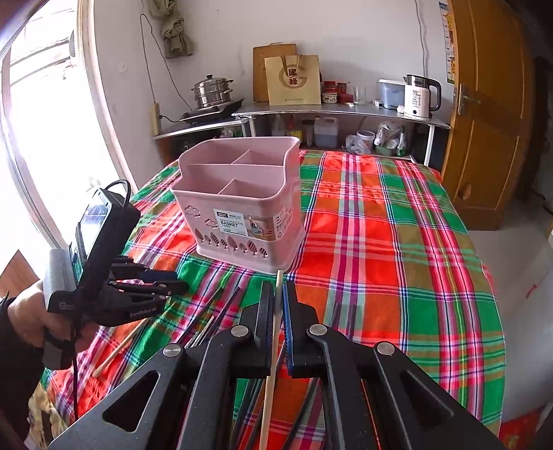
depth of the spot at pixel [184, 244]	32.2 cm
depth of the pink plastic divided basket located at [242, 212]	21.9 cm
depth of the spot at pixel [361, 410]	3.8 cm
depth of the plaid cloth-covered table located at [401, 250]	26.2 cm
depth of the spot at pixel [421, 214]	32.0 cm
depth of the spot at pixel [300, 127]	137.3 cm
